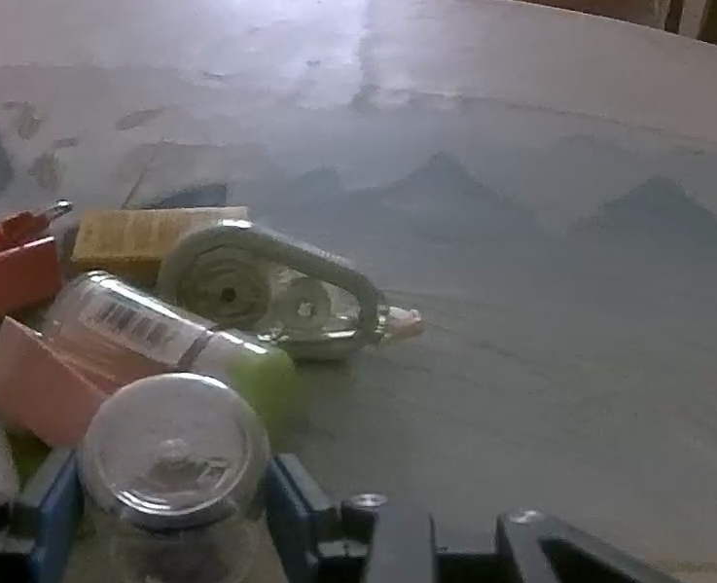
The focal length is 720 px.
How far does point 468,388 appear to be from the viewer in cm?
27.9

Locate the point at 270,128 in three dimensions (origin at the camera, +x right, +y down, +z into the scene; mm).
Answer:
(-47, -90, 394)

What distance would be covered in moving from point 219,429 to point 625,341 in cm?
22.3

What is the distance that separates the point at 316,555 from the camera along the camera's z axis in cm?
10.2

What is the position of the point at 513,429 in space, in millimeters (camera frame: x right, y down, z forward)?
(60, 51, 268)

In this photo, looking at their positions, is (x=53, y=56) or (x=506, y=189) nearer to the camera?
(x=506, y=189)

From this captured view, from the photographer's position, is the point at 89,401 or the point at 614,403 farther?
the point at 614,403

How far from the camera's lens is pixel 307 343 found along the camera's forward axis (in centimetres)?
27.1

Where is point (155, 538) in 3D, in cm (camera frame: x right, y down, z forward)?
(-3.5, 4.5, 12.2)

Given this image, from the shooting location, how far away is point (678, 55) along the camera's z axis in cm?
52.9

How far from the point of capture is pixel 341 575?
0.329 feet

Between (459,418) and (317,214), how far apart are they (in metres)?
0.13

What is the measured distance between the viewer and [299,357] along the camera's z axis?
0.909ft

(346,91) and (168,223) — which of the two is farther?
(346,91)

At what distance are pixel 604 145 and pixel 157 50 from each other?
29.6cm

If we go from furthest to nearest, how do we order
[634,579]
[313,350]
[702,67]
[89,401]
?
1. [702,67]
2. [313,350]
3. [89,401]
4. [634,579]

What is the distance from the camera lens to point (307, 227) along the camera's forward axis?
1.104 ft

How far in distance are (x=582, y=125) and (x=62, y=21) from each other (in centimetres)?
37.7

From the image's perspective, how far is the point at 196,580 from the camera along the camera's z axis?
0.14m

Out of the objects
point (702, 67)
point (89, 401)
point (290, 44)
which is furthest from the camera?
point (702, 67)

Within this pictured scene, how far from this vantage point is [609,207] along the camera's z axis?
37.2 centimetres

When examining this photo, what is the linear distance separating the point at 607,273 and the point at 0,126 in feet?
1.13

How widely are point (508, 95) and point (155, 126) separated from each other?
0.719ft
